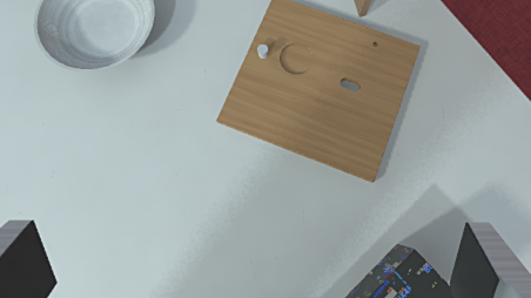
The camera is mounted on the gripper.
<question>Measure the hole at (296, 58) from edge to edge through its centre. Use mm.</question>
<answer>34 mm</answer>
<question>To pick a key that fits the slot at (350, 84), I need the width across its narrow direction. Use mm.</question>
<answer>11 mm</answer>
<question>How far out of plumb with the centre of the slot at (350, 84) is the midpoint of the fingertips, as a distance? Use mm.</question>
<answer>146 mm</answer>
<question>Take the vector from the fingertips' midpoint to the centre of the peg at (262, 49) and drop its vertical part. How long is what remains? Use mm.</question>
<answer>166 mm</answer>
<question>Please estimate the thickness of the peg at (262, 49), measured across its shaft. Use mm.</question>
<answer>10 mm</answer>
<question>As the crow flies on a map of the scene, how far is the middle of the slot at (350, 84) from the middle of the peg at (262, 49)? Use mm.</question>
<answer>90 mm</answer>
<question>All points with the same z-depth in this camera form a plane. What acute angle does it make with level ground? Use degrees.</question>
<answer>11°</answer>
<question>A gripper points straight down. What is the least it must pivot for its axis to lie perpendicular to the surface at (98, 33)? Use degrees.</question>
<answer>0°</answer>
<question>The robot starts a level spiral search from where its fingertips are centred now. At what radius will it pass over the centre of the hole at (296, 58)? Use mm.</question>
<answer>160 mm</answer>
